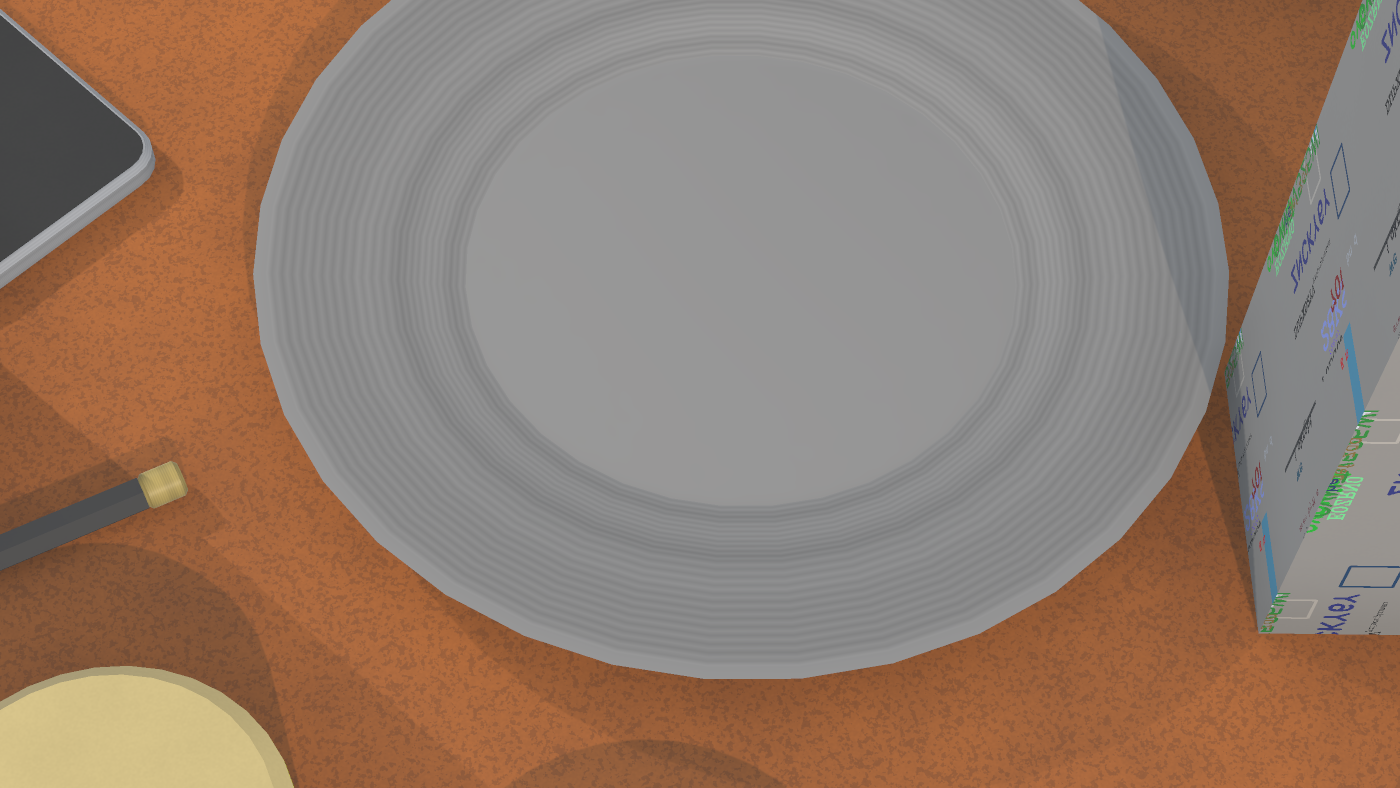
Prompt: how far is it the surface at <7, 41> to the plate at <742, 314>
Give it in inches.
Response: 8.6

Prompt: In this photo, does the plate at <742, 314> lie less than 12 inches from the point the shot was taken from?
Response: No

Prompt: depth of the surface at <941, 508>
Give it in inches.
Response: 22.5

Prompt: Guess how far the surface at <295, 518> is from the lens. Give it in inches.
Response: 22.8

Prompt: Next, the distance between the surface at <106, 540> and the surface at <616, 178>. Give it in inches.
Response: 6.4

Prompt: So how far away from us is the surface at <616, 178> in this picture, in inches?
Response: 24.8

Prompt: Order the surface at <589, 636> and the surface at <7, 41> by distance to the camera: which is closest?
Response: surface at <589, 636>

